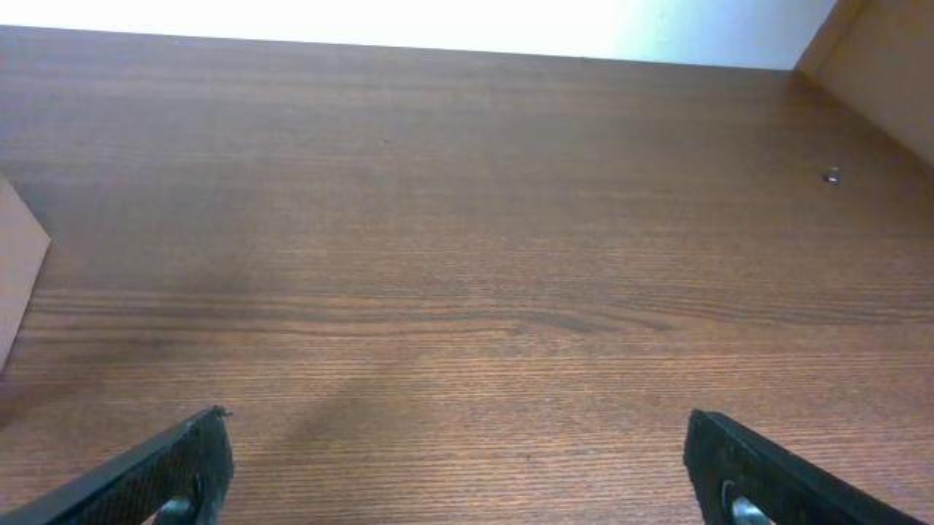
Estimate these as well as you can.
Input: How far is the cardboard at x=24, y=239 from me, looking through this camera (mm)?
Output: Approximately 273 millimeters.
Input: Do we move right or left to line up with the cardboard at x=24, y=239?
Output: Pretty sure it's left.
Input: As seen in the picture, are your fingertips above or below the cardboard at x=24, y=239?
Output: In the picture, the fingertips are below the cardboard at x=24, y=239.
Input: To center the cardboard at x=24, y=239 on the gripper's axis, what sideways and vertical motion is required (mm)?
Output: It's 257 millimeters left and 31 millimeters down.
